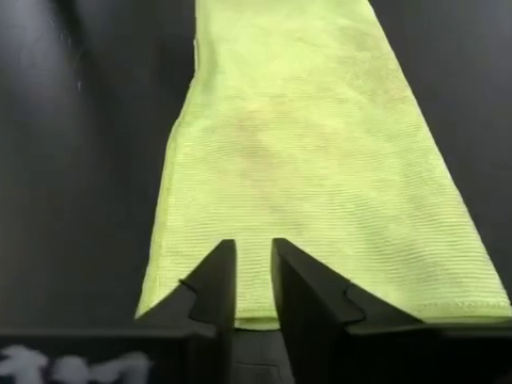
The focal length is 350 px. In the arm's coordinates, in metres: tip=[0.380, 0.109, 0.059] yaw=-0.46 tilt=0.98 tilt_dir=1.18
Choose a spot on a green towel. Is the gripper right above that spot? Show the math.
Green towel: at (304, 161)
Where the gripper would land: (254, 311)
Error right in the picture ≈ 0.035 m
Error up in the picture ≈ 0.089 m
Picture right, in the arm's axes = (cos(yaw), sin(yaw)) = (cos(-0.46), sin(-0.46)) = (0.896, -0.444)
Picture up, in the arm's axes = (-sin(yaw), cos(yaw)) = (0.444, 0.896)
Move = error right × picture right + error up × picture up = 0.035 × (0.896, -0.444) + 0.089 × (0.444, 0.896) = (0.071, 0.064) m
New position = tip + move = (0.380, 0.109) + (0.071, 0.064) = (0.451, 0.173) m
Distance to move = √(0.071² + 0.064²) = 0.096 m
Lined up (within 0.02 m)? 0.096 ≥ 0.02, so no
